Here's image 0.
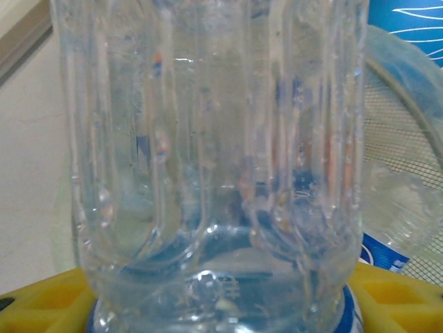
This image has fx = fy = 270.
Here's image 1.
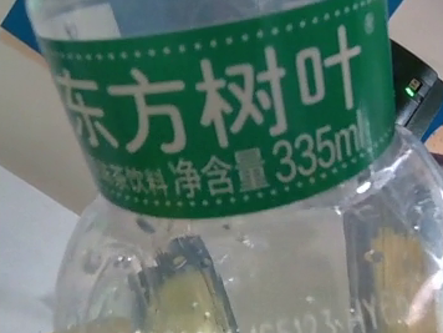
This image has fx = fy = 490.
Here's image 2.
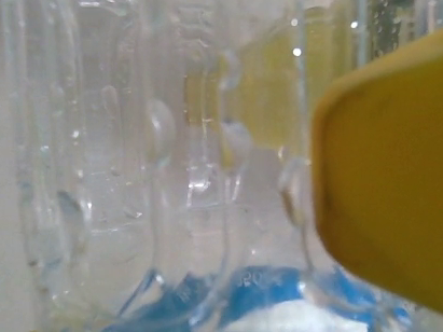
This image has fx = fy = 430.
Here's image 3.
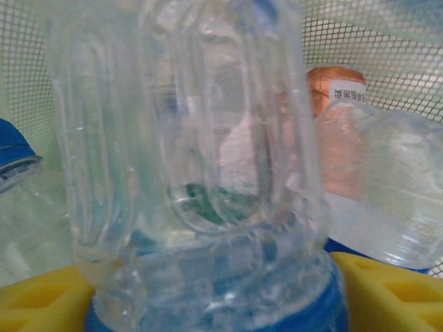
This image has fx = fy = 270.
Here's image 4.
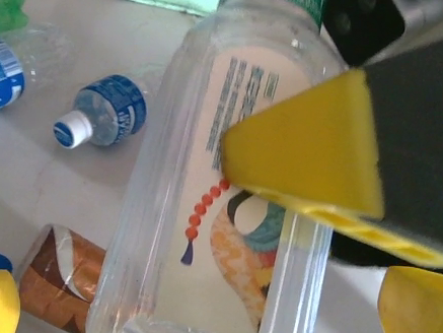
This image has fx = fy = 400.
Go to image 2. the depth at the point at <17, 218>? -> The camera is 0.200 metres from the point at <17, 218>.
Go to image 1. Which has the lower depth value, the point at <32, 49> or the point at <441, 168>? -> That's the point at <441, 168>.
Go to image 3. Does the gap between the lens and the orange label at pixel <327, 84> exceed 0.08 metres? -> Yes.
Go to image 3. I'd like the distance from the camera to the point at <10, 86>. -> 0.301 metres from the camera.
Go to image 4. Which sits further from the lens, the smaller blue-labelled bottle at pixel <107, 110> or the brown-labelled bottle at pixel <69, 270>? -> The smaller blue-labelled bottle, it's more distant.
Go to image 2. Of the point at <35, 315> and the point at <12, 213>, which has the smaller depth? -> The point at <35, 315> sits closer.
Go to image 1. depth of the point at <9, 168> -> I'd say 0.737 metres.
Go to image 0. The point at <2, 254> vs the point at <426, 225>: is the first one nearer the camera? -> No.
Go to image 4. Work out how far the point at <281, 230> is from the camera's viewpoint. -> It's 0.107 metres away.
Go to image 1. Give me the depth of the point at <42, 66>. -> Around 0.704 metres.
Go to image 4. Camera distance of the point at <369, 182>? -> Maybe 0.093 metres.
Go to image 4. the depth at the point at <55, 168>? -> The depth is 0.365 metres.
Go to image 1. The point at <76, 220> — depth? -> 0.653 metres or so.
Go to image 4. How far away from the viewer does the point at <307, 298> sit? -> Around 0.105 metres.
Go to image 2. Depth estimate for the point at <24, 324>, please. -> It's roughly 0.182 metres from the lens.
